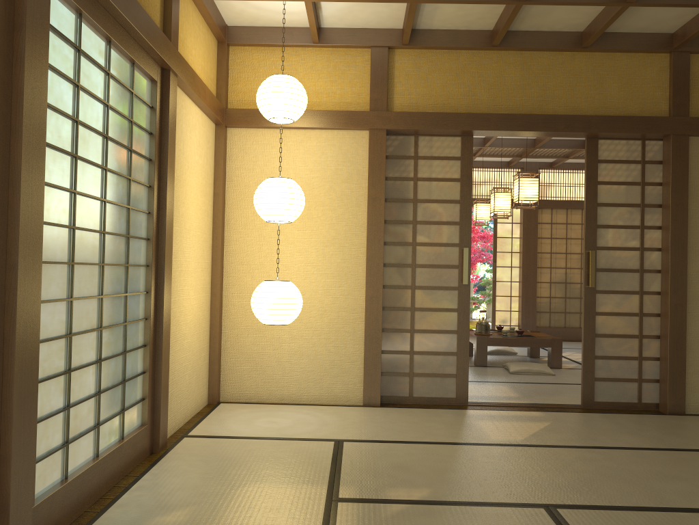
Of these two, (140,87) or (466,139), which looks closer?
(140,87)

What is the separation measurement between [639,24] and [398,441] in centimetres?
365

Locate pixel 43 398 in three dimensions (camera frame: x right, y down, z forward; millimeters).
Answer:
(-1178, 521, 2329)

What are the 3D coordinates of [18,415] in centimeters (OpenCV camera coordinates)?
(-111, 52, 203)

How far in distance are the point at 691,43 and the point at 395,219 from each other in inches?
108

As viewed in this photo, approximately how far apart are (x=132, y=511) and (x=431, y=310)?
9.75ft

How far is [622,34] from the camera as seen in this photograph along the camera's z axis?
4.84 meters

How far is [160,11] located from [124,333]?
6.06 ft

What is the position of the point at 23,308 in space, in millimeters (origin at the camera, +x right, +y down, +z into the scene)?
(-1103, 156, 2049)

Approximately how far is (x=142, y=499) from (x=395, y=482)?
48.0 inches

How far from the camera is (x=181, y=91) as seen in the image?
3946 millimetres

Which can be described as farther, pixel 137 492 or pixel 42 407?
pixel 137 492

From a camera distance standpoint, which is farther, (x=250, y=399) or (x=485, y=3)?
(x=250, y=399)

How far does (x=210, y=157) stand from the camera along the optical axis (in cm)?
473

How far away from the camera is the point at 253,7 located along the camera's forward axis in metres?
4.55

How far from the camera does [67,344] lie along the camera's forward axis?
2.51m

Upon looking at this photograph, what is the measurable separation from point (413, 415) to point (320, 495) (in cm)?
176

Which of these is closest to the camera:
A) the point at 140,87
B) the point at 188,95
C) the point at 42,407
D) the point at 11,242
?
the point at 11,242

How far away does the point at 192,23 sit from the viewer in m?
4.16

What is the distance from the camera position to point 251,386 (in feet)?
16.1

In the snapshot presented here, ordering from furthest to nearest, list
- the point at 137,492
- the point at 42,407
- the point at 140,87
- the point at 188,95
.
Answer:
the point at 188,95, the point at 140,87, the point at 137,492, the point at 42,407

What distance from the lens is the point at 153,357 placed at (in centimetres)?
348

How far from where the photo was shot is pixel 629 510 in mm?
2768
